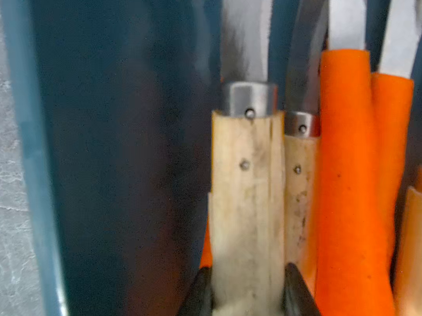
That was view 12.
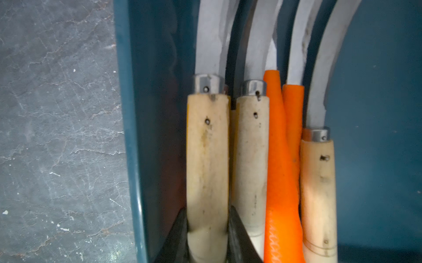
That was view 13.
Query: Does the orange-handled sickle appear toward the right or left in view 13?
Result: right
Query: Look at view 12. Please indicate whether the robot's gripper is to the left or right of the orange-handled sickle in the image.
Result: left
